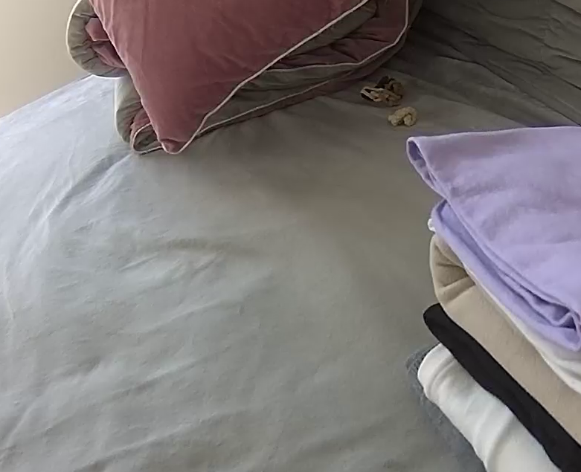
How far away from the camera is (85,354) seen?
1.514ft

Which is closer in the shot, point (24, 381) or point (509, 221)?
point (509, 221)

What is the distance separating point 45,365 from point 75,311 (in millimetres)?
67

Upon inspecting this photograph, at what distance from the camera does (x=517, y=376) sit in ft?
0.801

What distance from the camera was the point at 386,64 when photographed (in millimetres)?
816

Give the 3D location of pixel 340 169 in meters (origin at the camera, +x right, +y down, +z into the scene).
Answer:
(0.053, -0.074, 0.612)

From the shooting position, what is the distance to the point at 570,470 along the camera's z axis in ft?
0.682

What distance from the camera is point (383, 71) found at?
0.808 m

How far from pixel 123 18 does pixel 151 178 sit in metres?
0.213

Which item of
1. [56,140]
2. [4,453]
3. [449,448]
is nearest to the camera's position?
[449,448]

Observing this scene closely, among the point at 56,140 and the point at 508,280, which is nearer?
the point at 508,280

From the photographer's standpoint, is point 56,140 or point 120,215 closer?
point 120,215

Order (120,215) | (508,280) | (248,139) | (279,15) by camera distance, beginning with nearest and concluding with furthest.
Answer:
(508,280) < (279,15) < (120,215) < (248,139)

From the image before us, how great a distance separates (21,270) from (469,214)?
1.775 feet

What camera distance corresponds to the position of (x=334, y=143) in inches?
26.33

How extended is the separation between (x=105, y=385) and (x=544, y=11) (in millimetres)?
620

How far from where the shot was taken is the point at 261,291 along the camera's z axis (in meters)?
0.472

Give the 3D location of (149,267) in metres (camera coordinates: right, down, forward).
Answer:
(-0.140, 0.027, 0.544)

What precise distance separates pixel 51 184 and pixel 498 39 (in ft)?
2.175

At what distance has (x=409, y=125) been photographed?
66.8 centimetres

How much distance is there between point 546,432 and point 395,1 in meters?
0.683

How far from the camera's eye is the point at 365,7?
75.8 centimetres

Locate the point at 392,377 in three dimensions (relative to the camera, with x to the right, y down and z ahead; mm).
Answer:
(70, 97, 371)
